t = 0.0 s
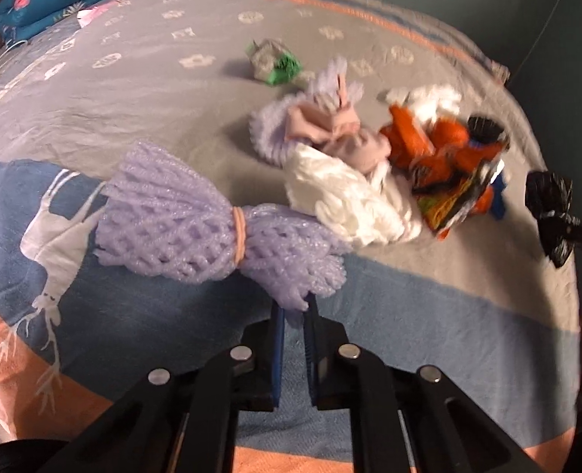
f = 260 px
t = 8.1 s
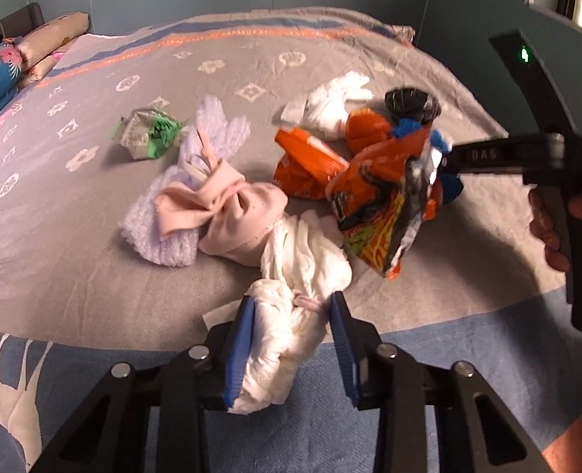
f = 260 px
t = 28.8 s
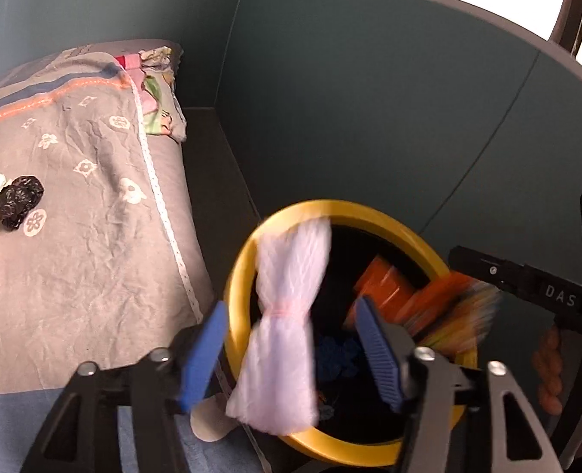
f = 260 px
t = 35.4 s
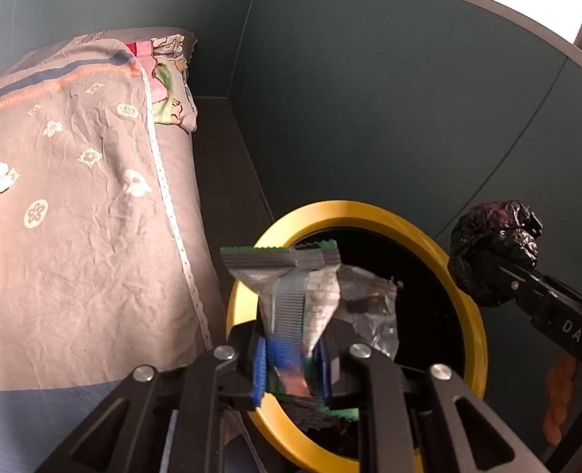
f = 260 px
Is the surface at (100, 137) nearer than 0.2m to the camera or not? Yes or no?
no

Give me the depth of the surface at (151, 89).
0.409m

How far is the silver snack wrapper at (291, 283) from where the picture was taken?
0.092m

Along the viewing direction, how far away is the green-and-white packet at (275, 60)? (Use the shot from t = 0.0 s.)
0.251m

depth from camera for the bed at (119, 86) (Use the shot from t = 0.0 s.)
0.229m

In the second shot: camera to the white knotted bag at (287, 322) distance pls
0.110m

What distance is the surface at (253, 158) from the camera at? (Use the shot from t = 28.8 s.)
1.024m

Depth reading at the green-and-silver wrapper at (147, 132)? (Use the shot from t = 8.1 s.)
0.220m

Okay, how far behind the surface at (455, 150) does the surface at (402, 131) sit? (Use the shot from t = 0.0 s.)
0.043m

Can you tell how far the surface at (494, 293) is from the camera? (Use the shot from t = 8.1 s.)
0.154m

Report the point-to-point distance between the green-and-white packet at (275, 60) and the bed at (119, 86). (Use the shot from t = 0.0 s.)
0.191m

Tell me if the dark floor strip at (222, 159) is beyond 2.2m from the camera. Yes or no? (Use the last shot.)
no

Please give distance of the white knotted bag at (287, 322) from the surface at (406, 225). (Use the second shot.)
0.071m

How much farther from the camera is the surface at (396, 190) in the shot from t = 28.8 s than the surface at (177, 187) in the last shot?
0.121m

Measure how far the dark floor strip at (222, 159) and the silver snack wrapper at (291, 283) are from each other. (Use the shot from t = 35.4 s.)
1.129m

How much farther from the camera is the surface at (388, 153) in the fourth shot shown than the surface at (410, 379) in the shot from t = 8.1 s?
0.397m

